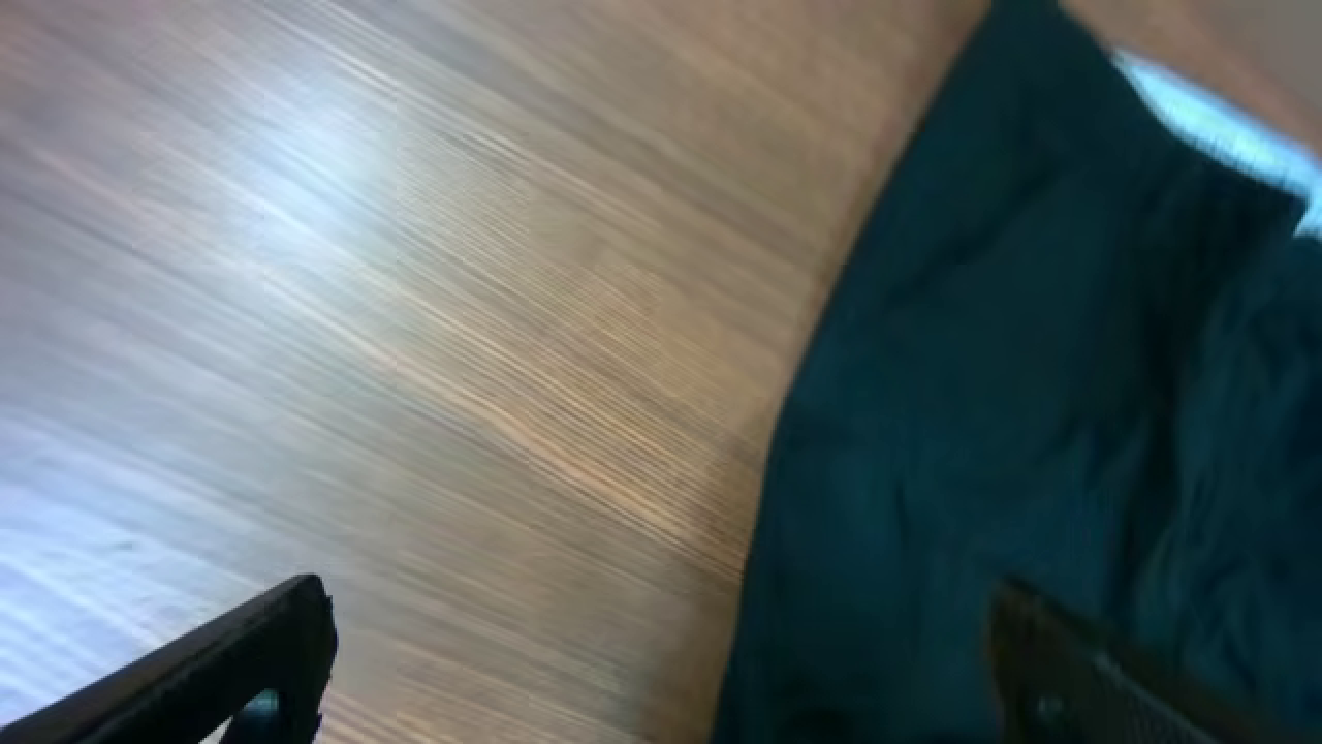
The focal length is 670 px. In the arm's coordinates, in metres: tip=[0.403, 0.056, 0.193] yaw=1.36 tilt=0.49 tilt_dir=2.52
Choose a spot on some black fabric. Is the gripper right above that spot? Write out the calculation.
Black fabric: pixel (1048, 430)
Where the gripper would land: (562, 444)
Error right in the image ≈ 0.247 m
Error up in the image ≈ 0.004 m
Image right, in the arm's axes = (cos(yaw), sin(yaw)) = (cos(1.36), sin(1.36)) = (0.209, 0.978)
Image up, in the arm's axes = (-sin(yaw), cos(yaw)) = (-0.978, 0.209)
Move = error right * image right + error up * image up = 0.247 * (0.209, 0.978) + 0.004 * (-0.978, 0.209) = (0.048, 0.242) m
Goal = tip + move = (0.403, 0.056) + (0.048, 0.242) = (0.451, 0.298) m
Length of the move = sqrt(0.048^2 + 0.242^2) = 0.247 m
Lined up (within 0.02 m)? 0.247 >= 0.02, so no
